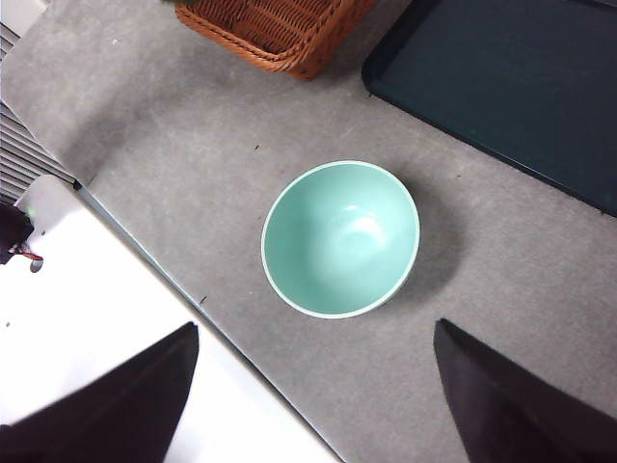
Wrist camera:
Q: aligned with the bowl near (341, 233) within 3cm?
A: No.
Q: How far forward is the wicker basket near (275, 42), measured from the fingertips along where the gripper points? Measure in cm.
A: 40.4cm.
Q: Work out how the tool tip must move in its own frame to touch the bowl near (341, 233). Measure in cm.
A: Right 2.1cm, down 6.4cm and forward 23.9cm.
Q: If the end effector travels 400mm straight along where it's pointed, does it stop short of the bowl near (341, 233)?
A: No.
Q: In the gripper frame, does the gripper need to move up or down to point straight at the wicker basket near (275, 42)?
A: Up.
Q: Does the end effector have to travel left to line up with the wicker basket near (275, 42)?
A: Yes.
